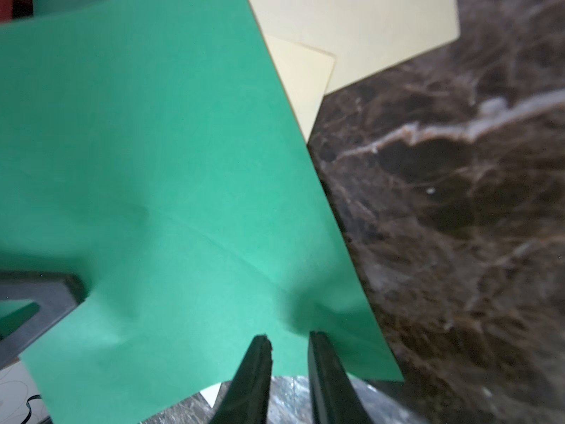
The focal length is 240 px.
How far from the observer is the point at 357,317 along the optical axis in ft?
0.270

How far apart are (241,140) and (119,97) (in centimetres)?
5.5

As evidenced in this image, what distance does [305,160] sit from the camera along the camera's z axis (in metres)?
0.084

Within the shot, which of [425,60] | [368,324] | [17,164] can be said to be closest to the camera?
[425,60]

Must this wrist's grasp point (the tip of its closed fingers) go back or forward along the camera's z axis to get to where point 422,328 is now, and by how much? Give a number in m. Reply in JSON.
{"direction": "back", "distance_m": 0.022}

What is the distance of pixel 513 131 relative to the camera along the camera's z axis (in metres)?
0.053

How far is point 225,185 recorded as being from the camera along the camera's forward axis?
9.5cm

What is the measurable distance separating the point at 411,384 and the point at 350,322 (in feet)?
0.088

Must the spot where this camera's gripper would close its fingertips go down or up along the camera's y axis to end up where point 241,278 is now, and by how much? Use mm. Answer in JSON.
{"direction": "up", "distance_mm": 24}

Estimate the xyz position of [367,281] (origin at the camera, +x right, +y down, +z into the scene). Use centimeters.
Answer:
(2.9, 2.2, 8.1)

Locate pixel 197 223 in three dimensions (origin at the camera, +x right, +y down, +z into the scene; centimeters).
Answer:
(-3.5, 0.4, 10.1)

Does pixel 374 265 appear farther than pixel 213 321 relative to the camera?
No

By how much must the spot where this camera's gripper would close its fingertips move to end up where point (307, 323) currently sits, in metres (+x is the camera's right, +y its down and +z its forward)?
(0.007, -0.010, -0.004)

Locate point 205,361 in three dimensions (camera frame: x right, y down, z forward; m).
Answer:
(-0.037, 0.067, 0.116)

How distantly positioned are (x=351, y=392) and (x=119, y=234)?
100 mm

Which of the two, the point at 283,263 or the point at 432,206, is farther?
the point at 283,263

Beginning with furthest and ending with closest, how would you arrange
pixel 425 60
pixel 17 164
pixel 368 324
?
pixel 17 164, pixel 368 324, pixel 425 60

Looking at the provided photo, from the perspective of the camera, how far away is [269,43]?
8.2 cm

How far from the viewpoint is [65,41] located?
0.329 ft

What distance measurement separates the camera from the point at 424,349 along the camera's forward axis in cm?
7.4

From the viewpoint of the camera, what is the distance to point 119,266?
0.101m

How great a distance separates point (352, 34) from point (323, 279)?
73mm

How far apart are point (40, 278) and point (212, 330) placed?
66 millimetres

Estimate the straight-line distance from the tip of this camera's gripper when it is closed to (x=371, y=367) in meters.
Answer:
0.031

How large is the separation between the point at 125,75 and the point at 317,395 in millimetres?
131

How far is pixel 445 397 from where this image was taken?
73mm
